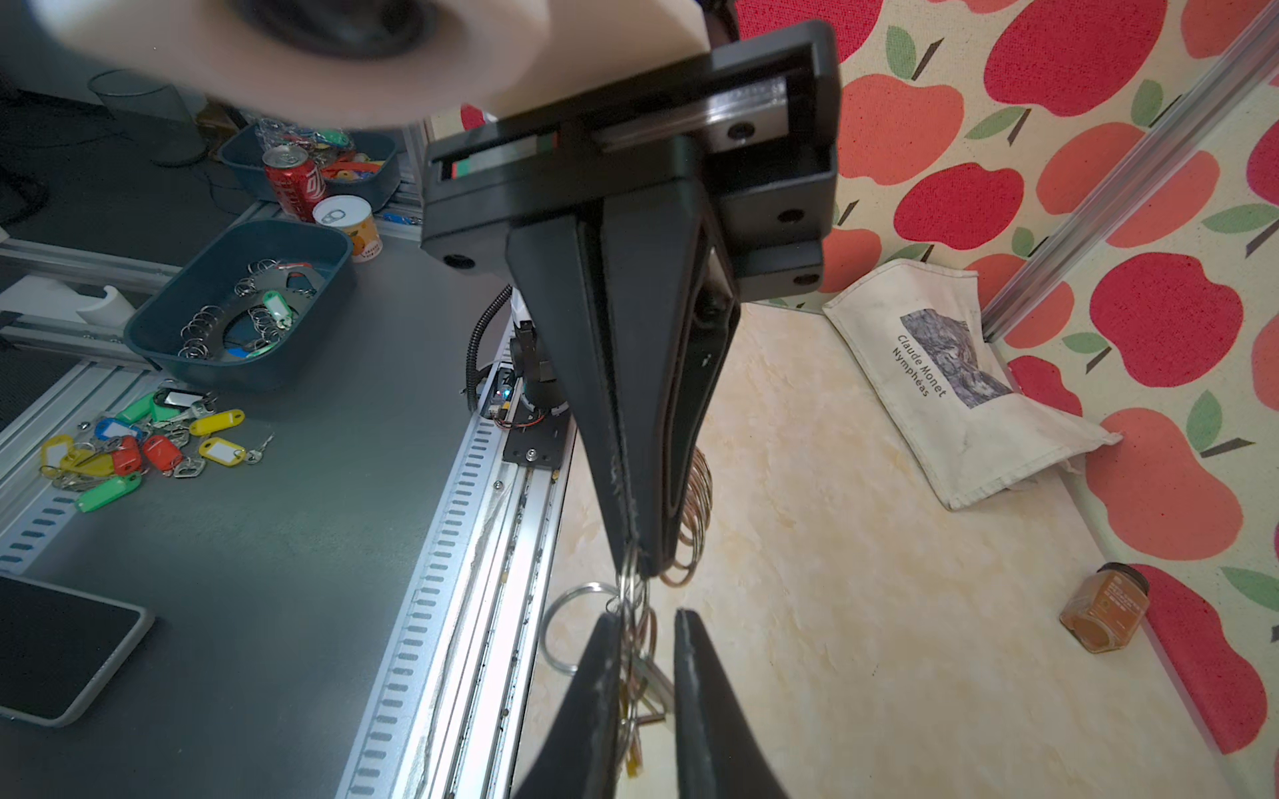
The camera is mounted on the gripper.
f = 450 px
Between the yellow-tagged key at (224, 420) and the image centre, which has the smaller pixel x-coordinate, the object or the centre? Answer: The object.
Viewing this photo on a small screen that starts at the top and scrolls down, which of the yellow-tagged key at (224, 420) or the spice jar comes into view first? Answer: The yellow-tagged key.
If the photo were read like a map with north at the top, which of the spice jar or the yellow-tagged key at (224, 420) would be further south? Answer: The spice jar.
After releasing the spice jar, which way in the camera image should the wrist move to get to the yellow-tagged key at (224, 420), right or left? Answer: Left.
